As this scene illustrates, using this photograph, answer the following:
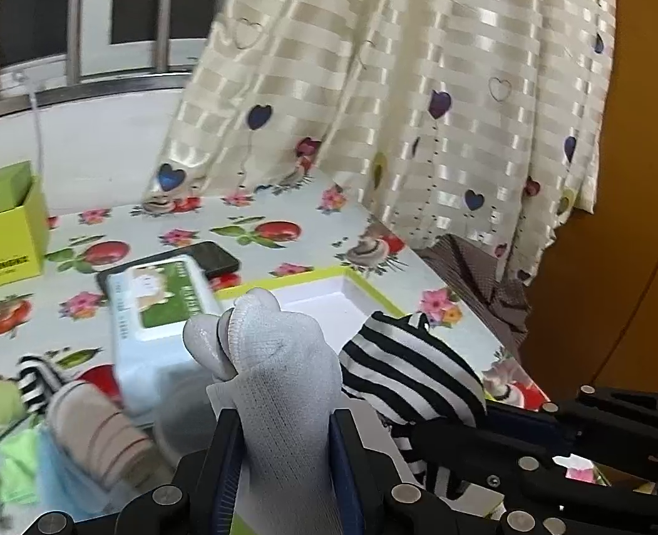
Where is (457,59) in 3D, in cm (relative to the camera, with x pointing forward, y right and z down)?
(67.7, 27.0, -42.9)

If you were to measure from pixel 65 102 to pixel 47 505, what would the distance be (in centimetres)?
55.6

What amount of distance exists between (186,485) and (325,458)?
0.043 m

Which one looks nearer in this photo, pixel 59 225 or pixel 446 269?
pixel 59 225

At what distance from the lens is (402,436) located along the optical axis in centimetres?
13.8

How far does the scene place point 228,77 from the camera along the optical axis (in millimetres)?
530

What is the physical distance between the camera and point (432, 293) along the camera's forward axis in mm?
433

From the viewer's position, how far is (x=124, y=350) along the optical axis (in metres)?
0.232

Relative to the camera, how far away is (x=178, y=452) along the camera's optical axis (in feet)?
0.574

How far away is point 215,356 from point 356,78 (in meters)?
0.583

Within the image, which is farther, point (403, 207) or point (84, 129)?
point (403, 207)

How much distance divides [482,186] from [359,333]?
76.2 cm

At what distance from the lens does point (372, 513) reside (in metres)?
0.068

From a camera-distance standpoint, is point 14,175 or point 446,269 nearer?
point 14,175

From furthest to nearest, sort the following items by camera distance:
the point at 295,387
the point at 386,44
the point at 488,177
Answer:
1. the point at 488,177
2. the point at 386,44
3. the point at 295,387

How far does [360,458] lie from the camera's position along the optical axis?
0.088 meters

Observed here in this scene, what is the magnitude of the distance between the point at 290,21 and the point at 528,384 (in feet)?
1.768

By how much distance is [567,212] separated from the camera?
2.751 ft

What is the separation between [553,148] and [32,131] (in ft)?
3.334

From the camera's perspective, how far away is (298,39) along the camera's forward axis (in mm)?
493

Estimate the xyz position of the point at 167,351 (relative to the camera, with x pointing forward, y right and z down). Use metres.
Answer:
(0.238, -0.108, 0.055)

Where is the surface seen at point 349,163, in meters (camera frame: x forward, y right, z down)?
(0.706, 0.040, -0.196)

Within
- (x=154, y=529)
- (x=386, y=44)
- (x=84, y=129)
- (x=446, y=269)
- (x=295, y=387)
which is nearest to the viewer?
(x=154, y=529)
